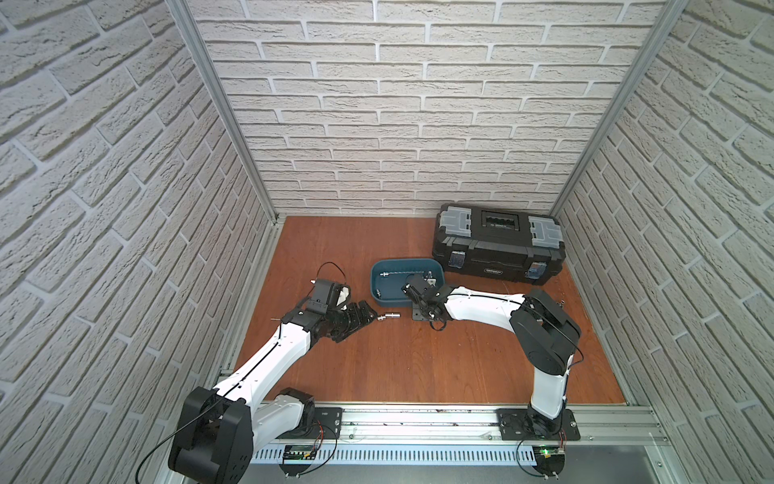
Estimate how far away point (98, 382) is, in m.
0.54
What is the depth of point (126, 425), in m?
0.60
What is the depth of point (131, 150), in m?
0.59
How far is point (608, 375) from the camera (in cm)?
84.0
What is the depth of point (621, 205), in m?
0.88
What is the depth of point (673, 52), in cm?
72.0
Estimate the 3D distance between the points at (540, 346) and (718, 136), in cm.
59.9
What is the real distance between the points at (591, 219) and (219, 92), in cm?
126.5
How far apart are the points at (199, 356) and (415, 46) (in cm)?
104.0
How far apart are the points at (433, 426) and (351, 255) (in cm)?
61.4
